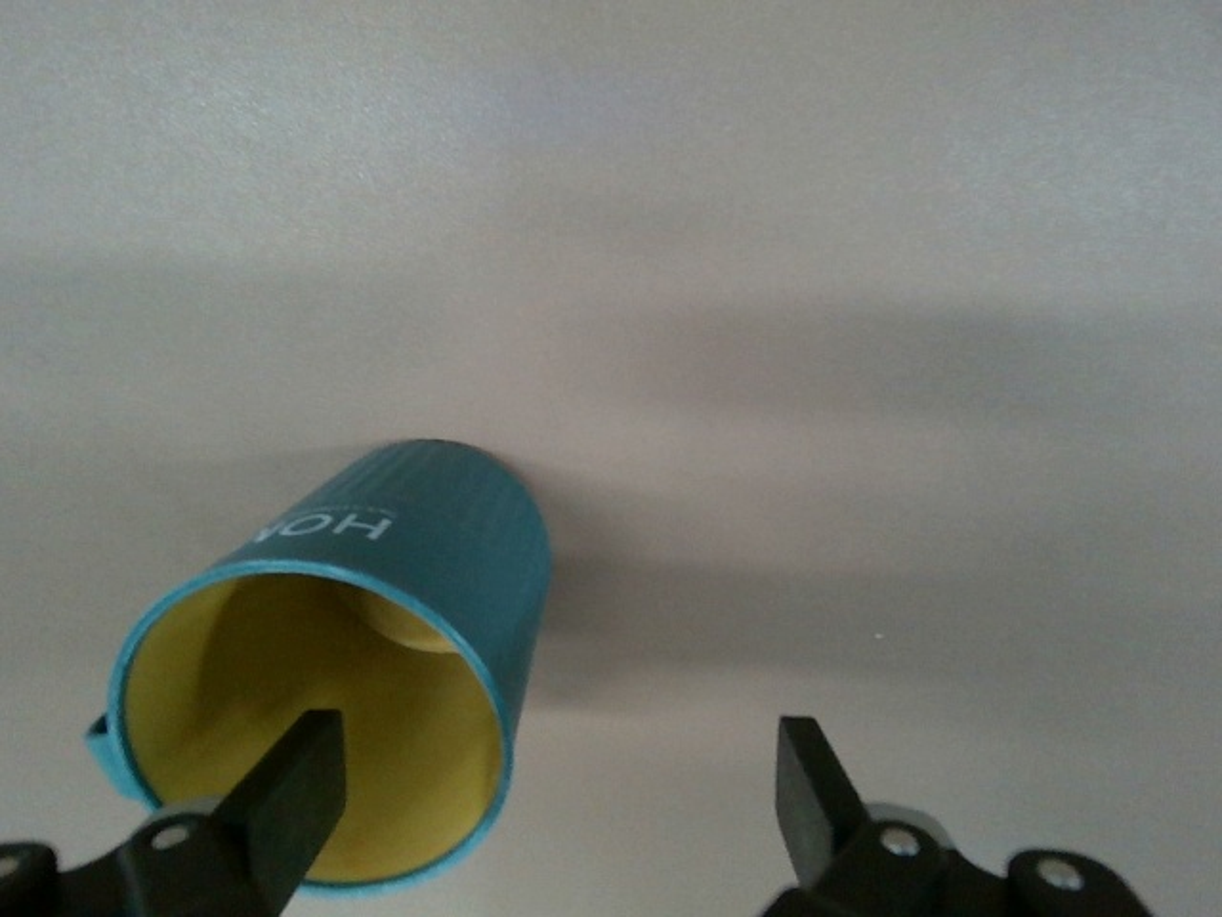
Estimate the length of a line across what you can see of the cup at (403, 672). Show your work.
Actual size ≈ 6.9 cm
Endpoints: (204, 571), (515, 730)
Size in pixels = √((515 - 204)² + (730 - 571)²) = 349 px
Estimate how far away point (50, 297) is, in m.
0.22
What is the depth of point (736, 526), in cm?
23.5
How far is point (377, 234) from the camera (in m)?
0.21
